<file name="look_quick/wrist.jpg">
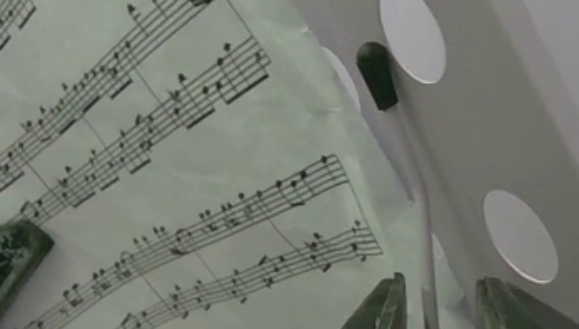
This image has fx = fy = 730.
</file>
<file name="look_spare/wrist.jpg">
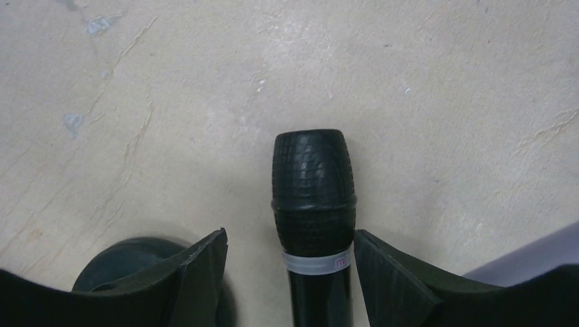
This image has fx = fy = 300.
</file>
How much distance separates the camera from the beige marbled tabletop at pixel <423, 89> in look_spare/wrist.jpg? 6.8 inches, roughly.
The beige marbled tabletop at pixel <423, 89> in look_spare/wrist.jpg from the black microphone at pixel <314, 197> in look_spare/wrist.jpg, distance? It's about 3.7 inches.
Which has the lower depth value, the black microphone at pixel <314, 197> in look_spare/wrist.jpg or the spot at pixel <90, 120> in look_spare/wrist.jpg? The black microphone at pixel <314, 197> in look_spare/wrist.jpg is in front.
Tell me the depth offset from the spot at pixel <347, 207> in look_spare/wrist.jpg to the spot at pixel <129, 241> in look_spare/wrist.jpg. 2.0 inches more distance.
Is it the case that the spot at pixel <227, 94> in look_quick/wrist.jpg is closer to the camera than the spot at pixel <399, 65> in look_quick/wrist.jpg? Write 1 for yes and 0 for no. 0
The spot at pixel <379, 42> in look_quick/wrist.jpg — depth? Depth: 5.6 inches.
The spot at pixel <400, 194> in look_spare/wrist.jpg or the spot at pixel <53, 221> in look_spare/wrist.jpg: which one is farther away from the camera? My answer is the spot at pixel <53, 221> in look_spare/wrist.jpg.
